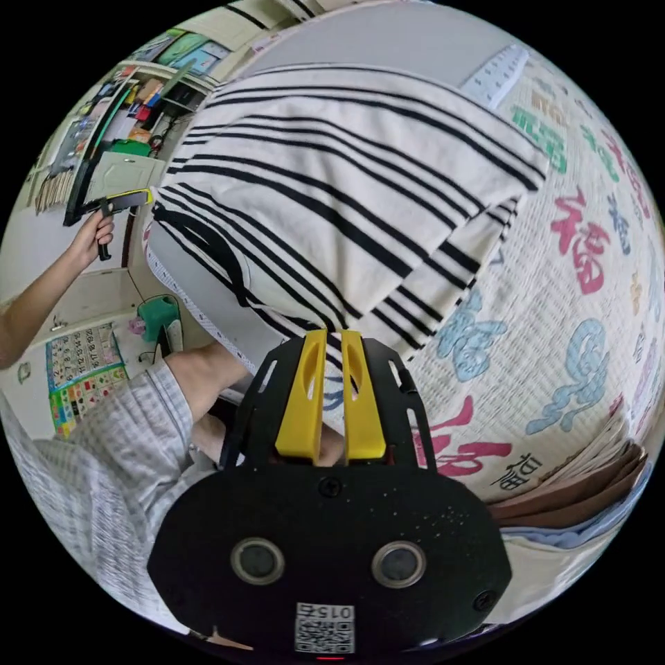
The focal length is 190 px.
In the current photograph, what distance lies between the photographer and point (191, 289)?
24.5cm

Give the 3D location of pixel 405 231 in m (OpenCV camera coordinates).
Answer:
(0.062, -0.092, 0.149)

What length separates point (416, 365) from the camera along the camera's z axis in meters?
0.19

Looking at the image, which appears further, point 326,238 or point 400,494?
point 326,238

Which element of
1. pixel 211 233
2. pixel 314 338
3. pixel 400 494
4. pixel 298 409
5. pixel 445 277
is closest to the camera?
pixel 400 494

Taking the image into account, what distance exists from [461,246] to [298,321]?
0.570 feet

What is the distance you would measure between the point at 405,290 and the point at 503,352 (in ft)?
0.39

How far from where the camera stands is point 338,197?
154mm

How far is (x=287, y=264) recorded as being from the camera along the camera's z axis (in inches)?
7.41

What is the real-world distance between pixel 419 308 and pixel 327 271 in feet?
0.30

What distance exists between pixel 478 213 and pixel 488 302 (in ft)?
0.26

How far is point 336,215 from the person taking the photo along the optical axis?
0.16 m

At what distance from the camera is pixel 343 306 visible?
186 mm

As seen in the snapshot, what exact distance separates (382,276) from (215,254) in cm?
20.9

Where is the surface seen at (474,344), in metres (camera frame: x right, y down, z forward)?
(0.136, 0.006, 0.160)

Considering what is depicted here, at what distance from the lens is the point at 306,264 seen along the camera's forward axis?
18.3 cm

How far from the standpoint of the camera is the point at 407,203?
139 mm

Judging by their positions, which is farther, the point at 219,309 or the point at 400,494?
the point at 219,309

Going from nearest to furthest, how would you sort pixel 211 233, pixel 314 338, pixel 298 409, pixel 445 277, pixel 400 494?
1. pixel 400 494
2. pixel 298 409
3. pixel 314 338
4. pixel 445 277
5. pixel 211 233

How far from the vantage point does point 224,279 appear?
0.712ft

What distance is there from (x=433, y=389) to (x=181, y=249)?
1.306 feet

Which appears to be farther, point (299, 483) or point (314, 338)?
point (314, 338)

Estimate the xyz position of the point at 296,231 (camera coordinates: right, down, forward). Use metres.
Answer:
(-0.038, -0.106, 0.176)
